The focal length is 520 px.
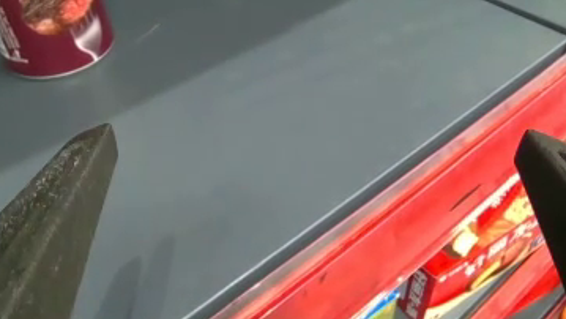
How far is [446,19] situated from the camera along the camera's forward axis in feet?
1.019

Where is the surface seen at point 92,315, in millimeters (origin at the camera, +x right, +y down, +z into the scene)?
(-69, 56, 183)

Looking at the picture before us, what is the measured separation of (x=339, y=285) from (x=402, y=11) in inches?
7.21

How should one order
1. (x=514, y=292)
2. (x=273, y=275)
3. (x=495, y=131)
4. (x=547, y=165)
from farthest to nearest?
(x=514, y=292) > (x=495, y=131) > (x=273, y=275) > (x=547, y=165)

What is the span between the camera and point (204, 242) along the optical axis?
20.3 cm

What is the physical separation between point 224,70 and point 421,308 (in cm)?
40.8

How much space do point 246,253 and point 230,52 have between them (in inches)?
5.16

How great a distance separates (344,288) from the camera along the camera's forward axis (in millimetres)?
211

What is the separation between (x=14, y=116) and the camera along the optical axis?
0.847ft

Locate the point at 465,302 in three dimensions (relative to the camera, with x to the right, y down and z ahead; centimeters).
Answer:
(22.2, 17.5, 62.6)

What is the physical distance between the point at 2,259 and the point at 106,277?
11.8 cm

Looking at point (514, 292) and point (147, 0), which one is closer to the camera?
point (147, 0)

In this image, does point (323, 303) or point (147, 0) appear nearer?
point (323, 303)

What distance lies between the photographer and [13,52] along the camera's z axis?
27.1 cm

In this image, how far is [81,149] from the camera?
4.33 inches

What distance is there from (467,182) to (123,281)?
16.2 cm

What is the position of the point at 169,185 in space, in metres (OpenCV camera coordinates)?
(-0.049, 0.012, 0.223)

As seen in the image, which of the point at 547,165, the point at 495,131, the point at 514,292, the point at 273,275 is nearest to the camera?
the point at 547,165

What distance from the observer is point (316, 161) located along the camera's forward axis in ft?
0.759

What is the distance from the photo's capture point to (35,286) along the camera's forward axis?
81 millimetres

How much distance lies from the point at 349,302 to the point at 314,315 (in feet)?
0.062

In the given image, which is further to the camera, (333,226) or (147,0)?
(147,0)

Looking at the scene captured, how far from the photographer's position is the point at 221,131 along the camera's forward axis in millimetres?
245
